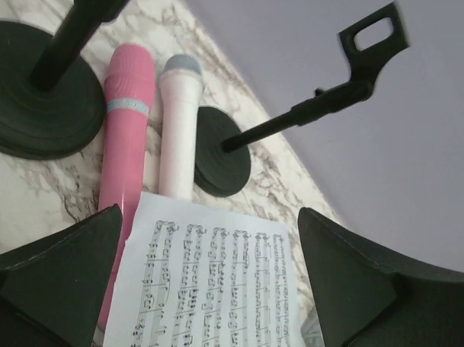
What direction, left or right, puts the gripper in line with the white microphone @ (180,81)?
left
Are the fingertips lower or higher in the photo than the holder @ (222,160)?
lower
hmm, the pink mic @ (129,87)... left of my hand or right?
left
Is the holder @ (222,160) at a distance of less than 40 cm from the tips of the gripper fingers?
yes
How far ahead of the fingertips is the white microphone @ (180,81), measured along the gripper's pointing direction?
19.2 cm
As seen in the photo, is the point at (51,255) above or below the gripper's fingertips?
below
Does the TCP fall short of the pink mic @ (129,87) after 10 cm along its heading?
yes
